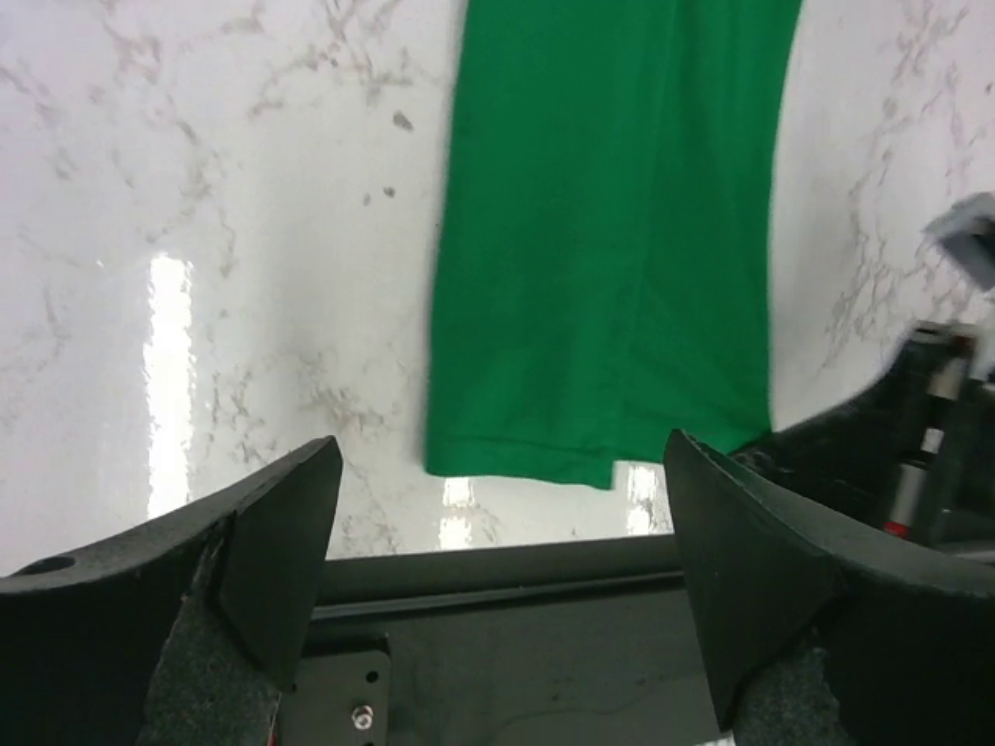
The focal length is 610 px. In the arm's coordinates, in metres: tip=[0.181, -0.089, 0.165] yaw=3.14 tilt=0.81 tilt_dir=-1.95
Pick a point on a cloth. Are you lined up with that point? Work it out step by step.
Cloth: at (599, 299)
Where the gripper would land if lowered straight down: (383, 370)
Error right in the picture ≈ 0.116 m
Error up in the picture ≈ 0.034 m
Picture right, in the arm's axes = (cos(yaw), sin(yaw)) = (cos(3.14), sin(3.14)) = (-1.000, 0.002)
Picture up, in the arm's axes = (-sin(yaw), cos(yaw)) = (-0.002, -1.000)
Move = error right × picture right + error up × picture up = 0.116 × (-1.000, 0.002) + 0.034 × (-0.002, -1.000) = (-0.116, -0.034) m
Goal = tip + move = (0.181, -0.089) + (-0.116, -0.034) = (0.065, -0.123) m
Distance to move = √((-0.116)² + (-0.034)²) = 0.121 m
Lined up (within 0.02 m)? 0.121 ≥ 0.02, so no
